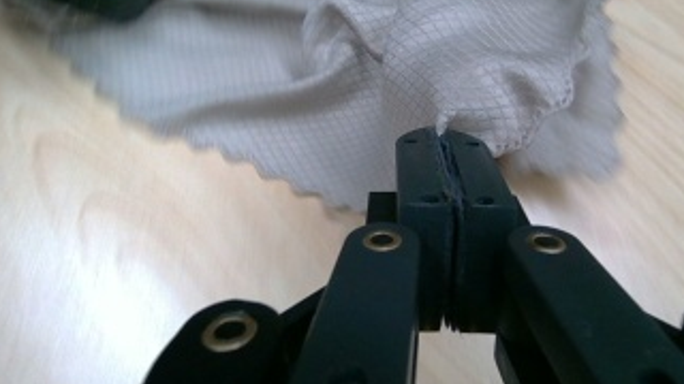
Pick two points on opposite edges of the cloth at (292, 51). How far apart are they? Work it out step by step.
True size ≈ 21.9 cm
Endpoints: (56, 46), (609, 58)
Apparent size = √((609 − 56)² + (58 − 46)²) = 553 px
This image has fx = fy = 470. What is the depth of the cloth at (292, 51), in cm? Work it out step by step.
Distance from the camera = focal length × true size ÷ apparent size = 470 × 21.9 ÷ 553 = 18.6 cm
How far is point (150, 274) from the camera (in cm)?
14.5
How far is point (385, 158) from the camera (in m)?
0.168
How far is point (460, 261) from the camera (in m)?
0.077
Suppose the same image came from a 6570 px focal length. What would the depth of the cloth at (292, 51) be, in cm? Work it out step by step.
Distance from the camera = focal length × true size ÷ apparent size = 6570 × 21.9 ÷ 553 = 260.2 cm
